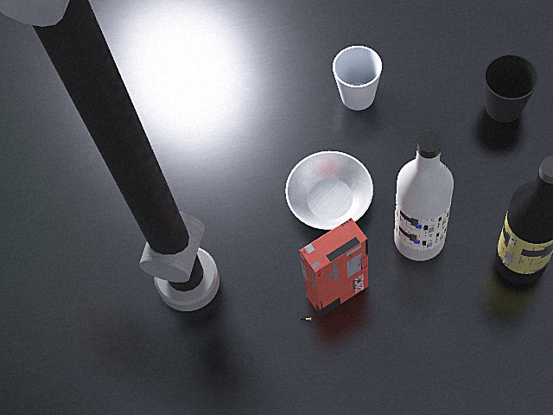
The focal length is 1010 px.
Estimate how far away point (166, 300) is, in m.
1.49
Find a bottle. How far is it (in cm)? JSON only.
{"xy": [423, 201], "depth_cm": 134.1}
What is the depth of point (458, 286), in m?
1.49
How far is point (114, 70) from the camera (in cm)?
100.0
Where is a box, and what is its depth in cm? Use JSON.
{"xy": [335, 266], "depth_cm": 135.8}
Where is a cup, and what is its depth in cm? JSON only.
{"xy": [357, 73], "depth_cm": 163.3}
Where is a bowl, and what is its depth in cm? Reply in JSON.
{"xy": [328, 189], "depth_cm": 157.5}
